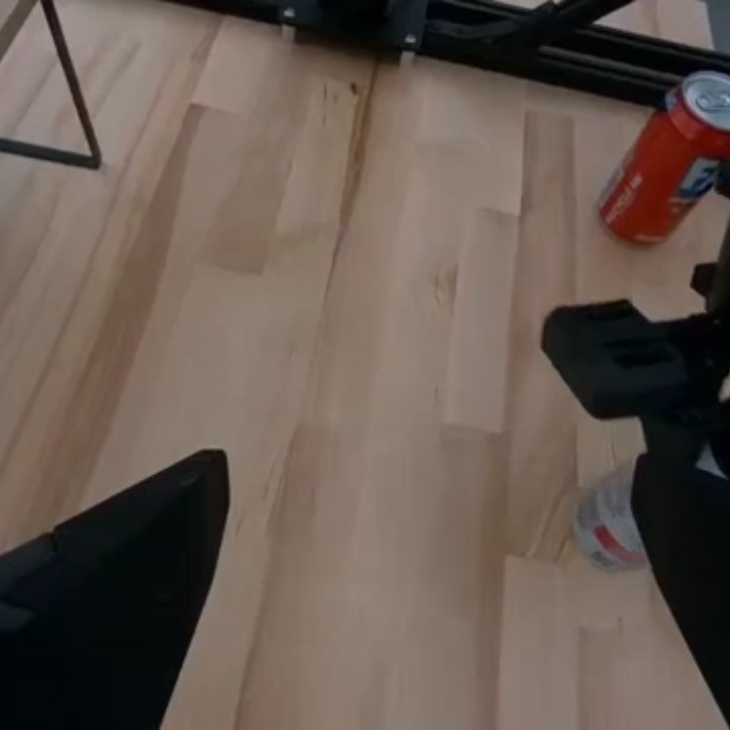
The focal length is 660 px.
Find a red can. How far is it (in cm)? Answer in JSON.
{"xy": [694, 134], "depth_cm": 43.1}
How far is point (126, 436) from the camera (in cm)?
40.0
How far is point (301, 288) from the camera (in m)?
0.467
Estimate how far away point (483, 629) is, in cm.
37.9
